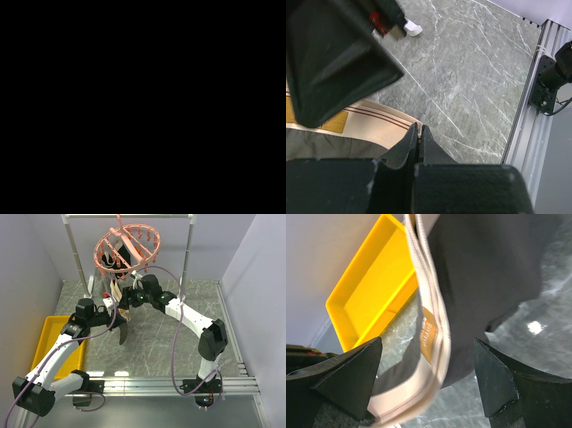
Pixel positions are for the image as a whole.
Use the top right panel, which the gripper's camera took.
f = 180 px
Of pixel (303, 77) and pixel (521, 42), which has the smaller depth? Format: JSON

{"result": "pixel (303, 77)"}

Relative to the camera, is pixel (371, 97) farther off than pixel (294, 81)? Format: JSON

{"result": true}

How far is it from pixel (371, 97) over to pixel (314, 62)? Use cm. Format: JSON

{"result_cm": 32.1}

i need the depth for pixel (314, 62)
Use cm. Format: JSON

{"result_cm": 9.4}

